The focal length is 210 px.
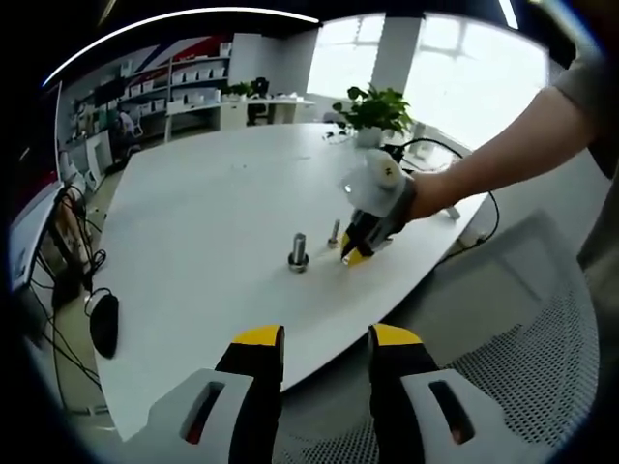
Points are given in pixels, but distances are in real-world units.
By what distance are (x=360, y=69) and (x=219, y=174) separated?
364.7 cm

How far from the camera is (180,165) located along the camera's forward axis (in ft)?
1.93

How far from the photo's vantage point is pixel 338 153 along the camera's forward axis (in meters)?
0.86

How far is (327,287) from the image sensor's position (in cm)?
32.8

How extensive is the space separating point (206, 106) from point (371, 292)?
3309 millimetres

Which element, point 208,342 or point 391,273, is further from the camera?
point 391,273

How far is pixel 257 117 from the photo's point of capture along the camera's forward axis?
3.71m

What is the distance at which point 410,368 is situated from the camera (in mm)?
63

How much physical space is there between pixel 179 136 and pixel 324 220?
468.3 cm

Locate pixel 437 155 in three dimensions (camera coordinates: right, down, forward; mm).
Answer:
(930, -658, 1398)

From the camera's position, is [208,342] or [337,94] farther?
[337,94]

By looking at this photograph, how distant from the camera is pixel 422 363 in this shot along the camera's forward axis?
0.215 feet

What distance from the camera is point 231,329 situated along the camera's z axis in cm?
24.3

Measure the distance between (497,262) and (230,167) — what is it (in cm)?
74.6

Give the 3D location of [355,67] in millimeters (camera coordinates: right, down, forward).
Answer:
(573, -3062, 2763)

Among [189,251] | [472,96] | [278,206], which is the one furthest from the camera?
[472,96]

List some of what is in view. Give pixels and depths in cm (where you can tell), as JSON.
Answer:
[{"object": "stud", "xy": [298, 251], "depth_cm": 31.8}, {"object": "potted plant", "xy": [372, 111], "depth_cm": 88.7}, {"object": "black mouse", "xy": [103, 324]}, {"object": "grey mesh chair", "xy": [522, 358]}, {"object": "small bolt", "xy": [335, 232], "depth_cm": 38.5}]

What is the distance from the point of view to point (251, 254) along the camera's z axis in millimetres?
353
